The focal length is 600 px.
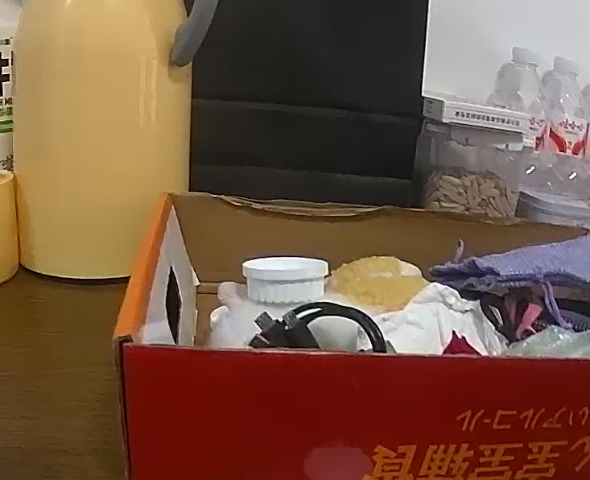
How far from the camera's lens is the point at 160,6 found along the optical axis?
0.401 m

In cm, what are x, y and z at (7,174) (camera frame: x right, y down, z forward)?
(-22.1, -5.8, 43.1)

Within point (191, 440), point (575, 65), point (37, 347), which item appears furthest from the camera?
point (575, 65)

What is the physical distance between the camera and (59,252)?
1.362 feet

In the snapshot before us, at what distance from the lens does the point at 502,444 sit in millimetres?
210

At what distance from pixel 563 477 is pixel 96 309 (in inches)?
11.57

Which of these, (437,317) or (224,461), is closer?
(224,461)

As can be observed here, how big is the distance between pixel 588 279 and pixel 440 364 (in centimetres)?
14.5

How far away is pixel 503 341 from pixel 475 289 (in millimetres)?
41

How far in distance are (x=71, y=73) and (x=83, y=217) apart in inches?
4.06

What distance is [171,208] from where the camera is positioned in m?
0.372

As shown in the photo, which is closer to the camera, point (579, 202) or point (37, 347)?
point (37, 347)

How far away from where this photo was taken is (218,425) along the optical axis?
191 mm

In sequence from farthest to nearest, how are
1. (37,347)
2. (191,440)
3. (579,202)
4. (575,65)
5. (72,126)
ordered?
(575,65) > (579,202) > (72,126) > (37,347) > (191,440)

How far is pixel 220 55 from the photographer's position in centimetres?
54.7

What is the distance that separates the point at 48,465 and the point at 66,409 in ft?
0.143

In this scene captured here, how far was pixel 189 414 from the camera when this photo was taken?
0.619 ft

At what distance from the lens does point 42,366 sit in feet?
0.989

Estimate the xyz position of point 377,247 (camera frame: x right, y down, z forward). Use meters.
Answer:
(0.058, 0.005, 0.425)

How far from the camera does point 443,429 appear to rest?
0.203 meters

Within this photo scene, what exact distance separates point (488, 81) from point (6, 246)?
1.867 feet

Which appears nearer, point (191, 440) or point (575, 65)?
point (191, 440)

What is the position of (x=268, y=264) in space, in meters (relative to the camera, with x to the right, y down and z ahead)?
(-0.013, 0.012, 0.294)
